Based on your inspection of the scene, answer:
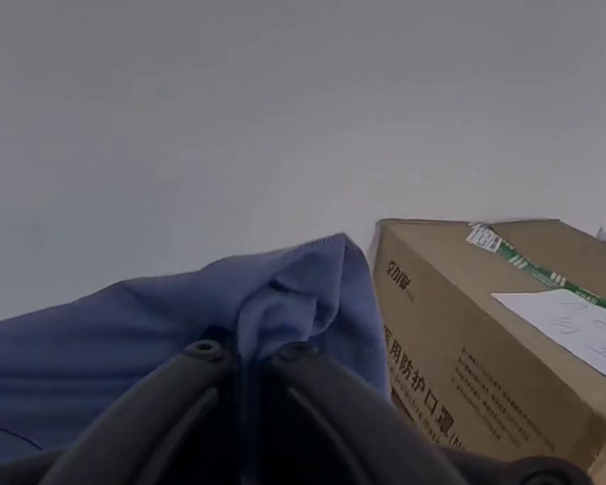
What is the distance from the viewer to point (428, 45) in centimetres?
72.2

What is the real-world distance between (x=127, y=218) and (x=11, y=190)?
0.24 m

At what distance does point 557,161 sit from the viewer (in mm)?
909

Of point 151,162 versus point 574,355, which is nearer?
point 574,355

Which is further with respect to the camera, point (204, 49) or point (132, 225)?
point (132, 225)

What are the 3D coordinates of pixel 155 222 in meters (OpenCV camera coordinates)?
(-0.274, -0.032, 0.728)

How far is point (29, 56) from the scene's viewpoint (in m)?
0.55

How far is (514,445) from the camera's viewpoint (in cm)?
44.4

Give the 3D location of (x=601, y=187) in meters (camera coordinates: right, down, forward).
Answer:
(0.874, -0.111, 0.992)

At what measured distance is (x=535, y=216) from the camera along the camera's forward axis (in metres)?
0.95

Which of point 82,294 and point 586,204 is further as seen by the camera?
point 586,204

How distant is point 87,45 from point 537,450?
0.89 metres

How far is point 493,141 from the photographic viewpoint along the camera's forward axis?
2.754 feet

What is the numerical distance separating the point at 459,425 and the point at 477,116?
0.60m

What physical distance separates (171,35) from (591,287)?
84.3cm

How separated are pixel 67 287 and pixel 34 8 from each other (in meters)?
0.55

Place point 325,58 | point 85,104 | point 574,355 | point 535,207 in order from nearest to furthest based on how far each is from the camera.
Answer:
point 574,355 → point 85,104 → point 325,58 → point 535,207

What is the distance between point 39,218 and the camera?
26.35 inches

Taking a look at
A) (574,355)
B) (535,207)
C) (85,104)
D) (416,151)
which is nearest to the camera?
(574,355)

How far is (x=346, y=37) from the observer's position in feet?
2.23

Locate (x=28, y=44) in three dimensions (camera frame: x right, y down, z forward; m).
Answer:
(-0.483, -0.333, 0.543)

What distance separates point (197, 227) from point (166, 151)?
0.514ft

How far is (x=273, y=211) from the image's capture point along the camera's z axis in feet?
2.55
